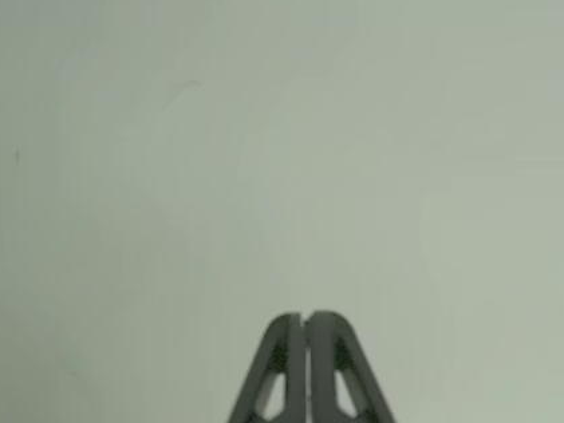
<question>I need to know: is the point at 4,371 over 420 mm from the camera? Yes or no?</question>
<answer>yes</answer>
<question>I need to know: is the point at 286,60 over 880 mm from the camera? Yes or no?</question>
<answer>no</answer>
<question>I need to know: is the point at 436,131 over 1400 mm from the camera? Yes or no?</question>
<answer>no</answer>
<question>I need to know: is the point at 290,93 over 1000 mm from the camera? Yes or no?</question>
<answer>no</answer>
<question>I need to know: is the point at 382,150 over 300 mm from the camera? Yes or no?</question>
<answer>yes</answer>
